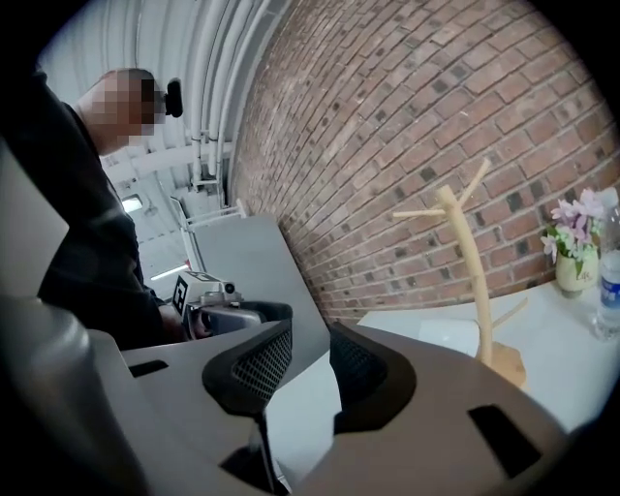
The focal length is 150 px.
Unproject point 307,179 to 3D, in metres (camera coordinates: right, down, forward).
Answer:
(-0.010, -0.352, 0.703)

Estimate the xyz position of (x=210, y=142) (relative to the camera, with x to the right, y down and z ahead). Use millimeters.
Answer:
(-974, -1049, 1096)

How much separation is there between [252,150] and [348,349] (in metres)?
1.430

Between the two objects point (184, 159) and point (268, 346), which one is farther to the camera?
point (184, 159)

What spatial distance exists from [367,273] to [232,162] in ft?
6.305

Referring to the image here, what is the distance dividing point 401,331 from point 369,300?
0.242 m

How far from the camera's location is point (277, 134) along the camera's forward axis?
0.755 metres

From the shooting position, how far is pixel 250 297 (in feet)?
2.334

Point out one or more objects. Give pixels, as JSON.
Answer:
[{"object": "tree", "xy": [476, 273]}]

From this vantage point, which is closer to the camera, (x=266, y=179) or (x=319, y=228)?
(x=319, y=228)

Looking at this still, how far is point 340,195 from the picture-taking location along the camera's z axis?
1.925 feet

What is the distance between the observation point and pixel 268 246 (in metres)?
0.872

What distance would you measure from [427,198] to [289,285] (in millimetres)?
777

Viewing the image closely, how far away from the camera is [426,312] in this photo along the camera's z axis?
0.407 metres

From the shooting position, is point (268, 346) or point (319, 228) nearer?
point (268, 346)

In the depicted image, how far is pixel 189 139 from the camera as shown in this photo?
1.186 metres

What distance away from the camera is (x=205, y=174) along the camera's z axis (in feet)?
5.161

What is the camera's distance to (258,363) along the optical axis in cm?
7.2
